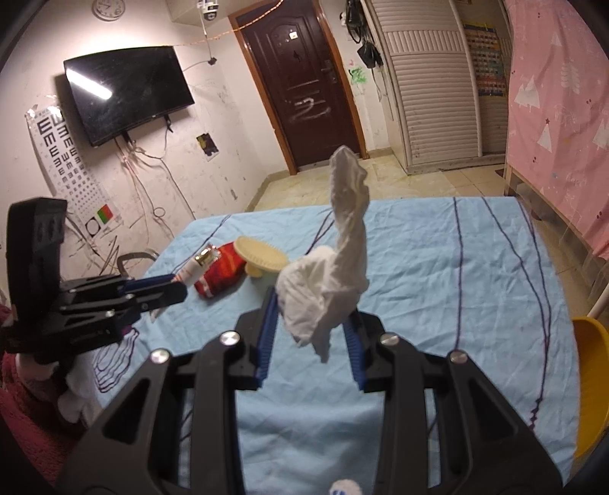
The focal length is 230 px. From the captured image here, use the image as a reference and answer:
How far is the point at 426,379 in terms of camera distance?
6.2cm

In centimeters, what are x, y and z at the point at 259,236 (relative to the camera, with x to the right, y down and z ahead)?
(-7.0, -0.5, 33.1)

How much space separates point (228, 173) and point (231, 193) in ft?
0.642

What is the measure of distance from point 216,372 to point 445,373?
0.076m

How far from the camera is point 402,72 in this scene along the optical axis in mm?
1331

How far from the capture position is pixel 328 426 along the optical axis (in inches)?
4.65

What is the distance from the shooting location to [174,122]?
4.222 feet

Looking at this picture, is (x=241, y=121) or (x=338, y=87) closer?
(x=338, y=87)

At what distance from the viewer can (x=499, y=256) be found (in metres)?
0.170

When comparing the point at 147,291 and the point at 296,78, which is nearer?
the point at 147,291

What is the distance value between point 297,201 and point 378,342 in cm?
205.8

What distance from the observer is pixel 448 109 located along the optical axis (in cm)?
143.3

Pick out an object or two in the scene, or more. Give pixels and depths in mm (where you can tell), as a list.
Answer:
- yellow plastic bin [590,384]
- cream round brush [261,253]: 252 mm
- crumpled white tissue [331,281]: 92 mm

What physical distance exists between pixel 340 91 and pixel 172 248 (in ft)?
7.615

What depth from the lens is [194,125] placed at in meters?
1.512

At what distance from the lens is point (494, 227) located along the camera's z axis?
0.198 metres

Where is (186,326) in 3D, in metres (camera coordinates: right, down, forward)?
(-0.140, 0.100, 0.230)

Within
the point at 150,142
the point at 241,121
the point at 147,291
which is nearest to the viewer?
the point at 147,291
